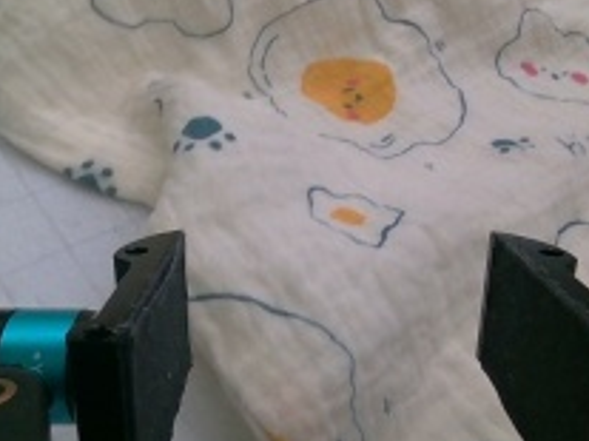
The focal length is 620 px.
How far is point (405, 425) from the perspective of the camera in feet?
0.483

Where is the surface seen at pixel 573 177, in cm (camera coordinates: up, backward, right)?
(1.5, -22.4, 9.9)

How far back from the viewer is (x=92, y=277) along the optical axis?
162 mm

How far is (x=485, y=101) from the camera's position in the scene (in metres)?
0.250

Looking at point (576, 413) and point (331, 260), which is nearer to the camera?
point (576, 413)

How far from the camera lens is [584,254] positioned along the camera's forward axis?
198 millimetres

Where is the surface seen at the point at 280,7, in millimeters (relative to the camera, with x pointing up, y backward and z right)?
(79, -232, -5)

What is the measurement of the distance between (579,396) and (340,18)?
200mm

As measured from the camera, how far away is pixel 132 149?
19.7 cm

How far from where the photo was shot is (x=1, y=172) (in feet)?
0.598

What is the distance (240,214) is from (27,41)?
103 mm

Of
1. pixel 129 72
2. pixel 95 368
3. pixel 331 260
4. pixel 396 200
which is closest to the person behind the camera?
pixel 95 368

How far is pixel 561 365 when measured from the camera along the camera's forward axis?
7.9 centimetres

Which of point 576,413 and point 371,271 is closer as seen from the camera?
point 576,413

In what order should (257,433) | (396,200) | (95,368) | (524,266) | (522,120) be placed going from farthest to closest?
(522,120)
(396,200)
(257,433)
(524,266)
(95,368)

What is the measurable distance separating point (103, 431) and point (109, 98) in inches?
6.25

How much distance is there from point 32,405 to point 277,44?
194 mm

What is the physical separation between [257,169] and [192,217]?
26 mm

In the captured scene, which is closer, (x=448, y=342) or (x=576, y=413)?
(x=576, y=413)

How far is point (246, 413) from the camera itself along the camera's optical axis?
0.126 metres

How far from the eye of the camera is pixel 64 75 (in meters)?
0.203

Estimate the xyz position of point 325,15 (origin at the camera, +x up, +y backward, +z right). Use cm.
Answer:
(7.9, -24.3, 1.2)

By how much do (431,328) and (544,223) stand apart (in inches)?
2.61
